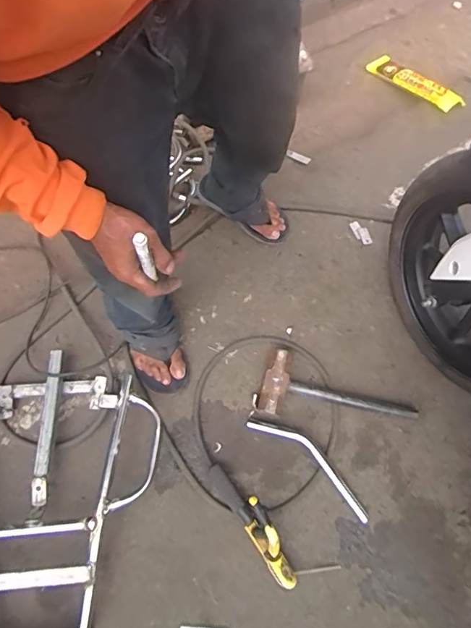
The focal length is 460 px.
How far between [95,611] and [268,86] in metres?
0.905

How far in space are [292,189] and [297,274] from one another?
255 millimetres

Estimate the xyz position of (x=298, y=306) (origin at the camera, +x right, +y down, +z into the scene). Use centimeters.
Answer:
(14.7, -1.8, 106.6)

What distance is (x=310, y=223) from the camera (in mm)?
1160

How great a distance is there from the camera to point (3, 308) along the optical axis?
1107 millimetres

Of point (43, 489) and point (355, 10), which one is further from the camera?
point (355, 10)

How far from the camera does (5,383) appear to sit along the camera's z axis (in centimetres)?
96.1

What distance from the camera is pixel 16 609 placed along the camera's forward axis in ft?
2.733

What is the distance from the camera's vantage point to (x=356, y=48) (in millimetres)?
1513

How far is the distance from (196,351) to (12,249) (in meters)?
0.577

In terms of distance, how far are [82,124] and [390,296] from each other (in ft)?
2.673

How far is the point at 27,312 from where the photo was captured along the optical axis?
1085 mm

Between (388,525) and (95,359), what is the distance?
68.1cm

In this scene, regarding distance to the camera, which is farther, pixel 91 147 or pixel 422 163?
pixel 422 163

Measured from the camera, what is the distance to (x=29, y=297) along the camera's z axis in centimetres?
112.3

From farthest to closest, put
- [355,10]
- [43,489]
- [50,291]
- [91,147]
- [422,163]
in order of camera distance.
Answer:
[355,10] > [422,163] > [50,291] > [43,489] > [91,147]

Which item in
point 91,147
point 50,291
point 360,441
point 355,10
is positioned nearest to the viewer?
point 91,147

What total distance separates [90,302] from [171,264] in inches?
21.70

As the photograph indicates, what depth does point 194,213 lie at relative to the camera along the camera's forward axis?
4.018ft

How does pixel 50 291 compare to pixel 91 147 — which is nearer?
pixel 91 147

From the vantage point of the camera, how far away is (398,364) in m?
1.031

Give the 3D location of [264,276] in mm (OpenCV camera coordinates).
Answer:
(69, -89, 1094)

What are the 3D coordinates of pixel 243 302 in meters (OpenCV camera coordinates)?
(0.019, -0.027, 1.074)
